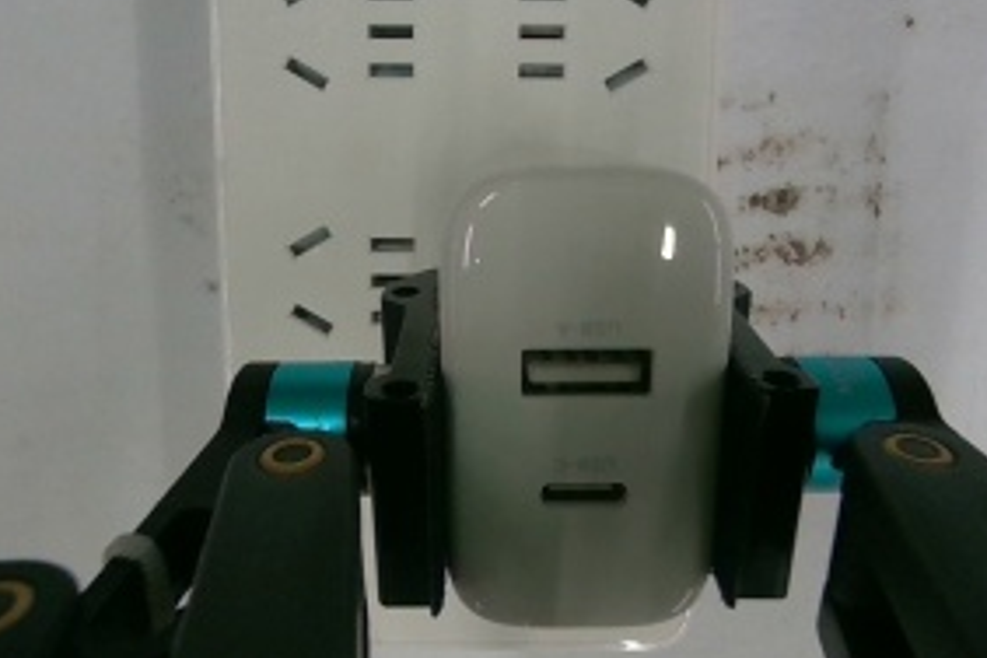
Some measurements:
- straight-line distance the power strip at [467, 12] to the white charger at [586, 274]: 65 mm.
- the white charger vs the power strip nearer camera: The white charger.
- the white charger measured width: 30 mm.
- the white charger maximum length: 52 mm.
